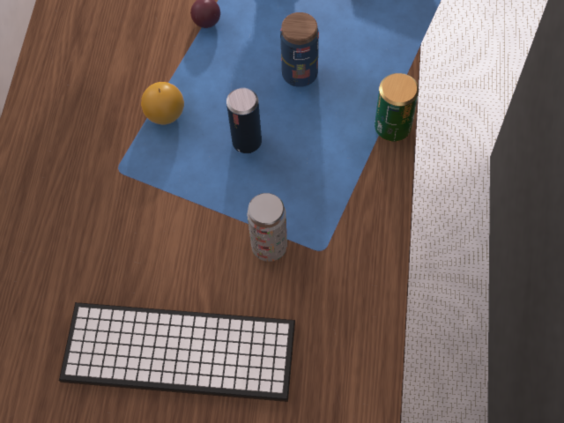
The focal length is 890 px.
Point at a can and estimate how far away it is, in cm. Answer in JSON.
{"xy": [396, 107], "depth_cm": 146.9}
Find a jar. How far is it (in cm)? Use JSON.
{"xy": [300, 49], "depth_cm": 152.1}
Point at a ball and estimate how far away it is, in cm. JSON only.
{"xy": [205, 13], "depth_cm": 164.7}
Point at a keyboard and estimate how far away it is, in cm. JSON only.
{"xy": [179, 352], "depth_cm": 138.8}
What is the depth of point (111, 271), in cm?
147.1
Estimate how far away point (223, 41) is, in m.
1.678
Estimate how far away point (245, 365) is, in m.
1.376
